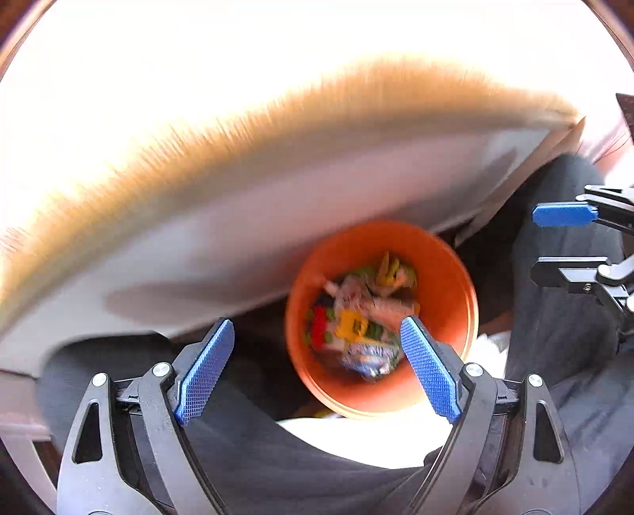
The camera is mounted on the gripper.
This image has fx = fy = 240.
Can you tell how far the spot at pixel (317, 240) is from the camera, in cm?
It's roughly 27.6cm from the lens.
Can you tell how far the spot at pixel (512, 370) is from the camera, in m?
I'd estimate 0.197m.
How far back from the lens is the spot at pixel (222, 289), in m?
0.286m from the camera.
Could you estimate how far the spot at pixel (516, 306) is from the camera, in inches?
I'd estimate 8.6in.
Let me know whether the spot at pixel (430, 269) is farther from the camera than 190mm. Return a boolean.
True
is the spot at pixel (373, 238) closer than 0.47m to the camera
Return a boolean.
True
